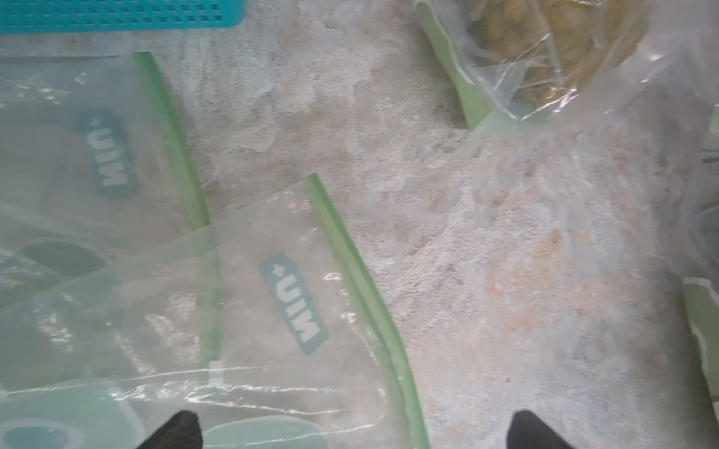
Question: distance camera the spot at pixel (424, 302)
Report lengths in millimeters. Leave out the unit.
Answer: 276

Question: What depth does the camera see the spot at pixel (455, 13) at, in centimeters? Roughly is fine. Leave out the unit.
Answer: 25

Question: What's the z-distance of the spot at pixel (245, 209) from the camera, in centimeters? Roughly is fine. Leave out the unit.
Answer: 26

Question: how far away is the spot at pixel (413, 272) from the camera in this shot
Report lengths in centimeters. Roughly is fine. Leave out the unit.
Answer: 28

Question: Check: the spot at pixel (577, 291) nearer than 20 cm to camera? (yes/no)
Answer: no

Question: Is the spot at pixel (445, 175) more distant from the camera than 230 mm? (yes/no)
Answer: yes

